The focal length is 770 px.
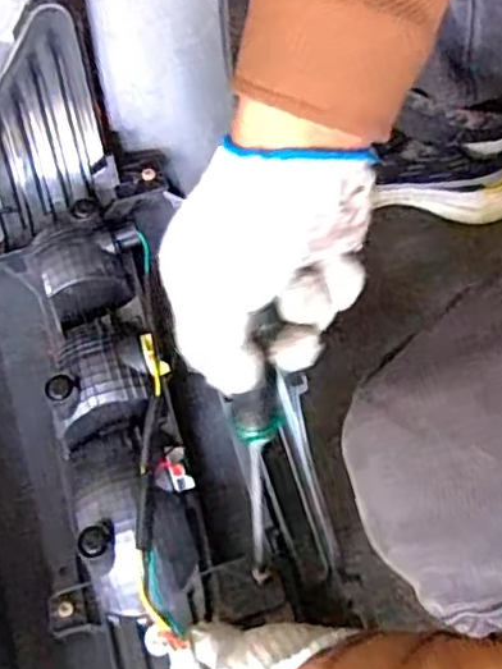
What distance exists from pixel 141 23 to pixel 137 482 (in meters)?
0.353

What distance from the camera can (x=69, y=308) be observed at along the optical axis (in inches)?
23.94

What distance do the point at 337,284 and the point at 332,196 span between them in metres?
0.056

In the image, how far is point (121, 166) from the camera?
24.69 inches

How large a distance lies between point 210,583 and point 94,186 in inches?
12.58

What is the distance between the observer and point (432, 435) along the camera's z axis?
0.359 m

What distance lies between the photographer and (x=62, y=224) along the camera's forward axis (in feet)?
2.061

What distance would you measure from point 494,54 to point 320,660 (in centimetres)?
45.8

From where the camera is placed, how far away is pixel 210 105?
24.64 inches

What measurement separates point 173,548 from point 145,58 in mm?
382

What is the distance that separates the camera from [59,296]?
0.594 m

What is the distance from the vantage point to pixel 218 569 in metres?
0.564

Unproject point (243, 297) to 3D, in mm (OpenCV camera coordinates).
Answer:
(-4, -18, 354)

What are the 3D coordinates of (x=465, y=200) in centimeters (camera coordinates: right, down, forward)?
(19.5, -12.6, 73.0)

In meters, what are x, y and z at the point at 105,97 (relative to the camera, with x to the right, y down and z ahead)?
(-0.123, -0.200, 0.625)

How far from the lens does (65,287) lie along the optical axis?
591mm

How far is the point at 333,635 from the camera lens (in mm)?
463

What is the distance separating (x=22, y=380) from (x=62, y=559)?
0.146 m
